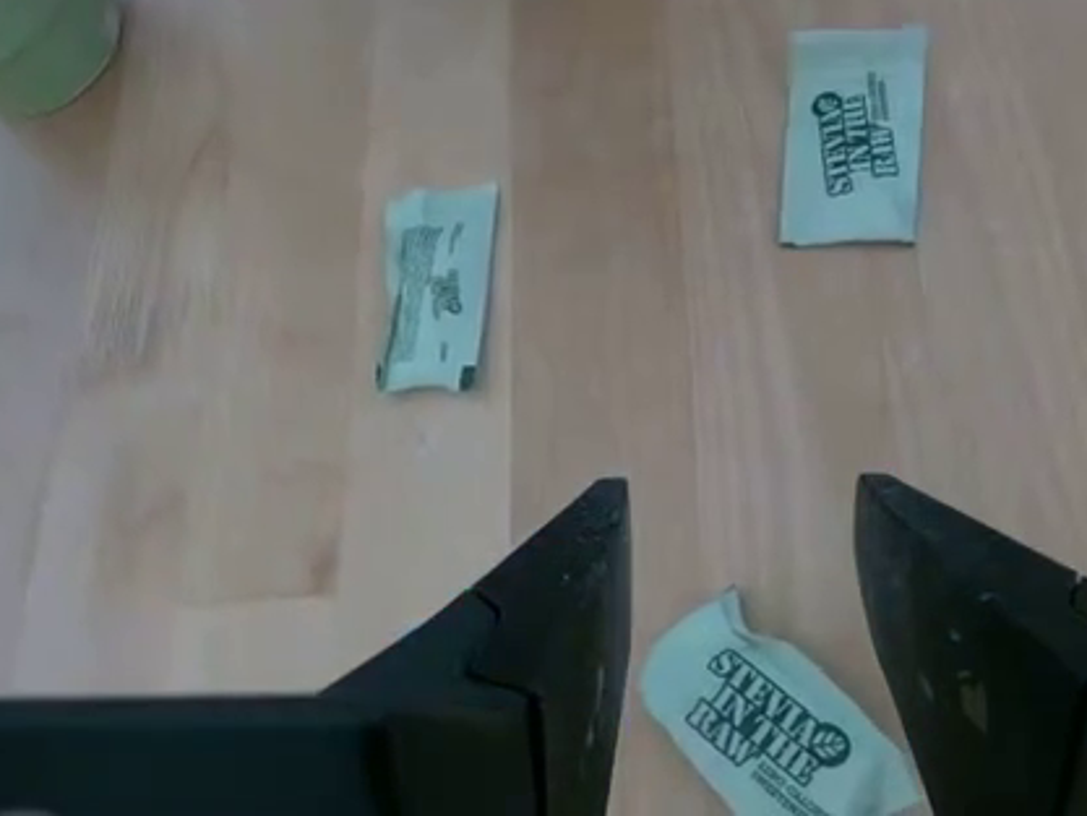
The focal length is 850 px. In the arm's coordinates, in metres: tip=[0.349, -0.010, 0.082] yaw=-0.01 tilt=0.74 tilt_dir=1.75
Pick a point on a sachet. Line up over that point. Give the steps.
Sachet: at (759, 718)
Where the gripper would land: (772, 578)
Gap right in the picture: about -0.004 m
Gap up in the picture: about -0.028 m
Picture right, in the arm's axes = (cos(yaw), sin(yaw)) = (cos(-0.01), sin(-0.01)) = (1.000, -0.010)
Picture up, in the arm's axes = (-sin(yaw), cos(yaw)) = (0.010, 1.000)
Move = gap right * picture right + gap up * picture up = -0.004 * (1.000, -0.010) + (-0.028) * (0.010, 1.000) = (-0.004, -0.028) m
New position = tip + move = (0.349, -0.010) + (-0.004, -0.028) = (0.345, -0.038) m
Distance to move = sqrt((-0.004)^2 + (-0.028)^2) = 0.028 m
Lined up before moving (within 0.02 m)? 0.028 >= 0.02, so no
